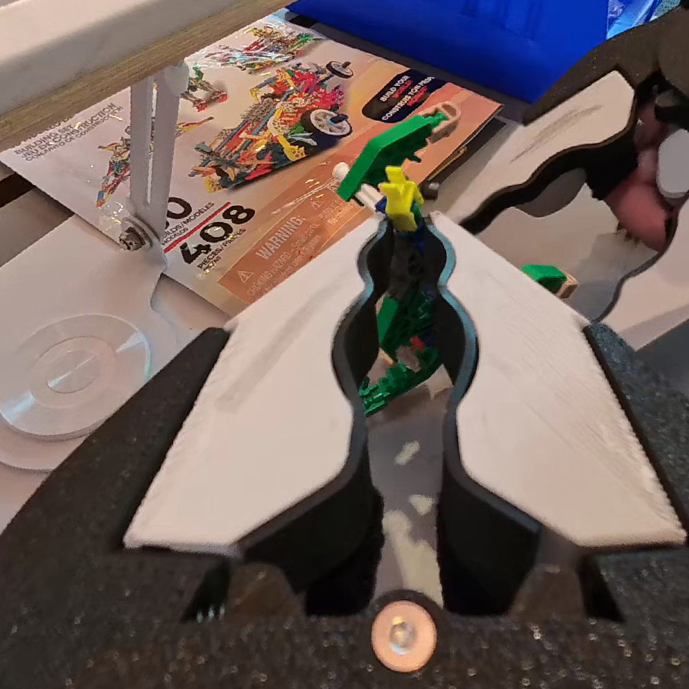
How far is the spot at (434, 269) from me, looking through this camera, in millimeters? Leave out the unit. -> 124
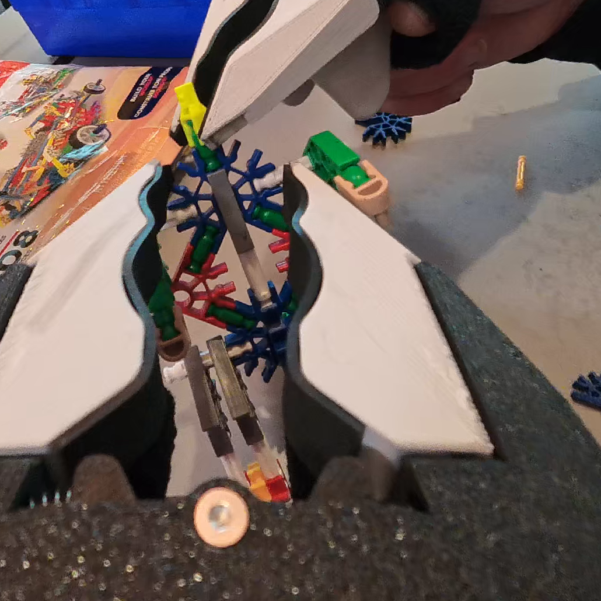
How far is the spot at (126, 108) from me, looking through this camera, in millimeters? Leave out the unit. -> 329
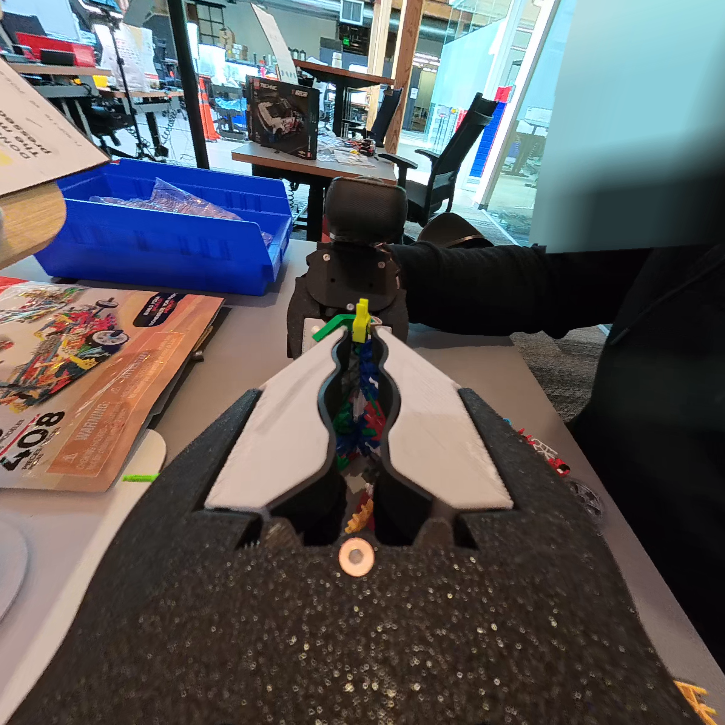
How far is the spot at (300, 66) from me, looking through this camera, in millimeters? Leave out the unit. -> 1952
